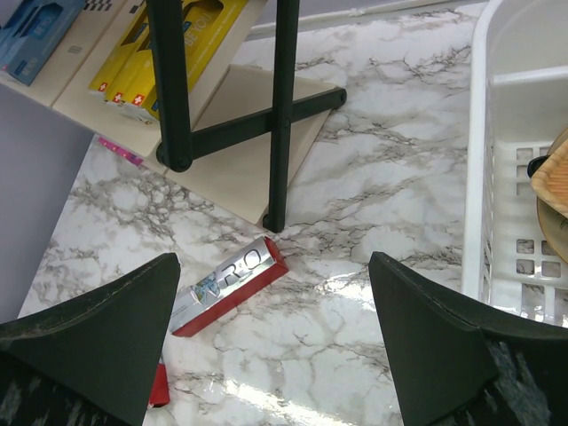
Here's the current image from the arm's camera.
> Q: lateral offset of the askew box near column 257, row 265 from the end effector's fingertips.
1.2 inches to the left, more or less.
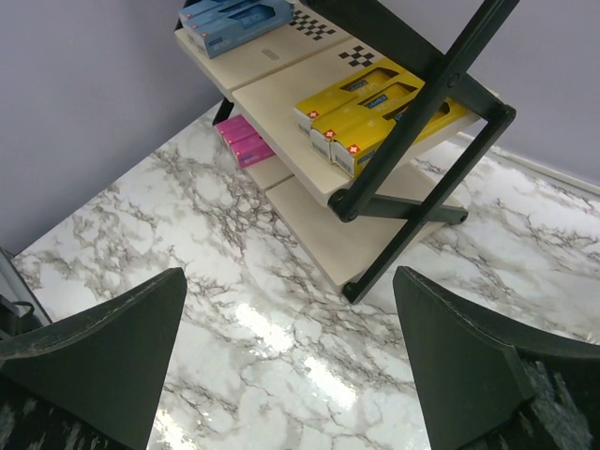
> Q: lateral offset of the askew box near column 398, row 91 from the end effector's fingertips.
4.5 inches to the right, more or less.
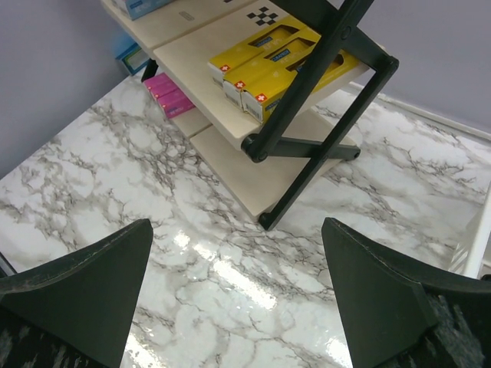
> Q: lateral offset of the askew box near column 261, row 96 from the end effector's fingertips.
0.9 inches to the right, more or less.
